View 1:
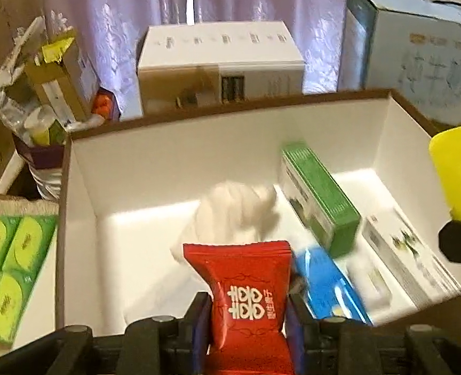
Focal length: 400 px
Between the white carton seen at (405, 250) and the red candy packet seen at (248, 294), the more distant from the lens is the white carton.
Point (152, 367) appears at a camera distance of 78 millimetres.
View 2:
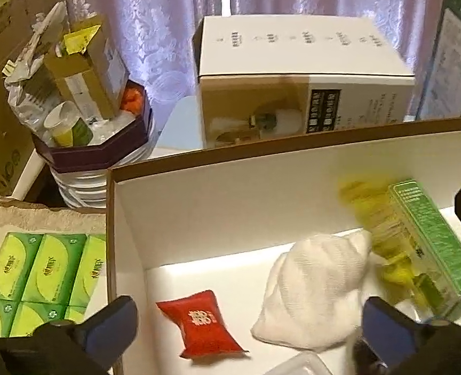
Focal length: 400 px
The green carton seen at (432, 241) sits 273 millimetres from the camera.
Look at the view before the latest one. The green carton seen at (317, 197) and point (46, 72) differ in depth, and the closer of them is the green carton seen at (317, 197).
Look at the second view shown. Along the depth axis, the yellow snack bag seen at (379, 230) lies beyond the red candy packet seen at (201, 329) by 50 millimetres.
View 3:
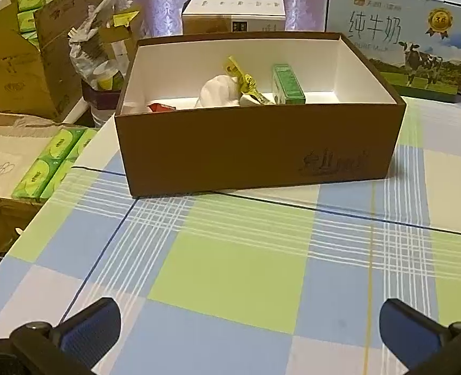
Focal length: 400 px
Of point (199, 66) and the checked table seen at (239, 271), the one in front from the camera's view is the checked table seen at (239, 271).
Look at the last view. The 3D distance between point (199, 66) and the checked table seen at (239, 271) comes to 374 millimetres.
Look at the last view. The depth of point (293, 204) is 483 millimetres.
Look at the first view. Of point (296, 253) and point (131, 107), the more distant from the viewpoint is point (131, 107).
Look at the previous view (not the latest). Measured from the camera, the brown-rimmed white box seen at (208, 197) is 285 millimetres away.
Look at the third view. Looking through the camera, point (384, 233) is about 442 millimetres away.
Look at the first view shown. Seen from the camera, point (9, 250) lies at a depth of 619 millimetres.
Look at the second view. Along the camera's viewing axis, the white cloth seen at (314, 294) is 265 millimetres out.
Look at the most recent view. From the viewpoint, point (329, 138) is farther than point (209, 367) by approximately 137 millimetres.
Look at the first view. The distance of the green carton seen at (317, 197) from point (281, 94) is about 133 millimetres.
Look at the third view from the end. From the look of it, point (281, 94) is 430 millimetres from the camera.
